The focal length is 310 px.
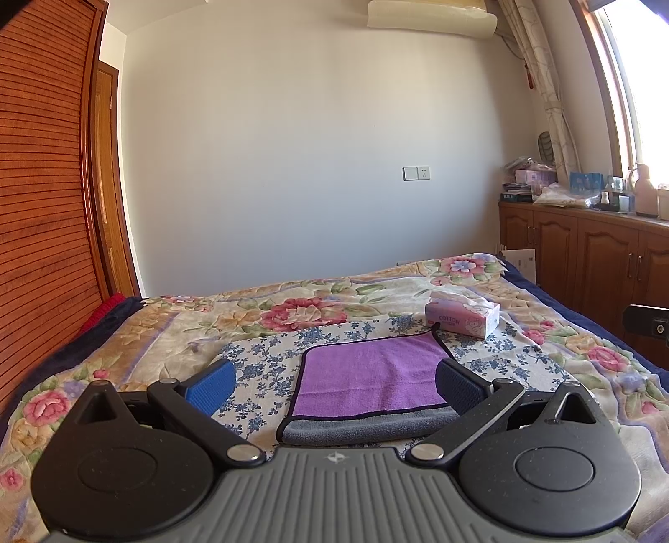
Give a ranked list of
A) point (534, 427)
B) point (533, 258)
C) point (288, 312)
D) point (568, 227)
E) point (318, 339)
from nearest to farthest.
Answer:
1. point (534, 427)
2. point (318, 339)
3. point (288, 312)
4. point (568, 227)
5. point (533, 258)

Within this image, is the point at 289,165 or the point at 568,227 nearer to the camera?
the point at 568,227

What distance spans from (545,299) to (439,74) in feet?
5.463

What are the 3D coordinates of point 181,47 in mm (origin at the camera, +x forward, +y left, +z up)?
(1447, 1087, 1674)

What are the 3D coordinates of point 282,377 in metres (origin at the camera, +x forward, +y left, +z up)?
(0.570, 0.106, -0.168)

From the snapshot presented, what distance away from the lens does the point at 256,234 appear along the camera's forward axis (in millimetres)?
1886

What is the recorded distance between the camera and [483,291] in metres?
0.937

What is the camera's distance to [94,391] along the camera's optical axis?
2.91 inches

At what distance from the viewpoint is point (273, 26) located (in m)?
1.465

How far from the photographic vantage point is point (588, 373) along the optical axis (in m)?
0.440

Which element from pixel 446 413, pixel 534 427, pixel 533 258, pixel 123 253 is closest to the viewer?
pixel 534 427

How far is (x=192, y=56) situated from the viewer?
1.482 meters

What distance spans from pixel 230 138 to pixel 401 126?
1071 millimetres

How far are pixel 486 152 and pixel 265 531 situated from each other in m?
2.236

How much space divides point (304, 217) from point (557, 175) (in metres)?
1.629

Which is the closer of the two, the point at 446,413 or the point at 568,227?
the point at 446,413

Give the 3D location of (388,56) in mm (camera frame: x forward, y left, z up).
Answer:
(1579, -325, 1513)

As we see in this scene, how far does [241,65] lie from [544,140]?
210.9 cm

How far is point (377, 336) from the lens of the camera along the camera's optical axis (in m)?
0.711

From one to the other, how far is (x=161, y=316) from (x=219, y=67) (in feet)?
5.468

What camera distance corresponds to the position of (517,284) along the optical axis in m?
0.953

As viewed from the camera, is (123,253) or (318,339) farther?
(123,253)

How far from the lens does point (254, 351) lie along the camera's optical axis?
0.697m
